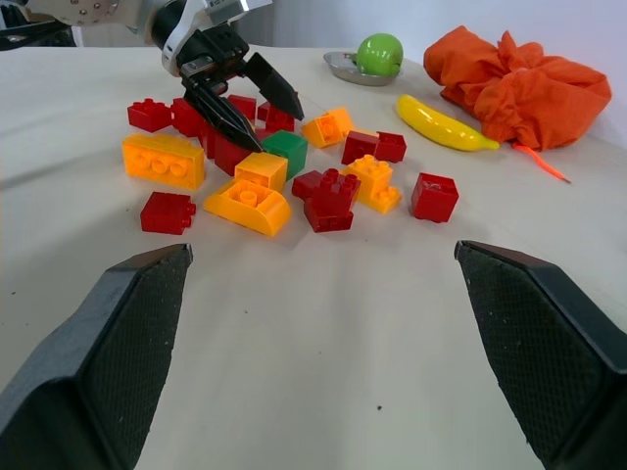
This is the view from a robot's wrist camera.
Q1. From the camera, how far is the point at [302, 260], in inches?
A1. 10.7 inches.

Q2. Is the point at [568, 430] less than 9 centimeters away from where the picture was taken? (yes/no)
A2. Yes.

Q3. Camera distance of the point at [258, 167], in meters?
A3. 0.302 meters.

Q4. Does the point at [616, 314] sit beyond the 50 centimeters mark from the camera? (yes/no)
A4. No.

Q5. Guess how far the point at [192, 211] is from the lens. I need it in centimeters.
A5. 27.7 centimeters.

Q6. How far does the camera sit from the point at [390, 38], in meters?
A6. 0.632 meters.

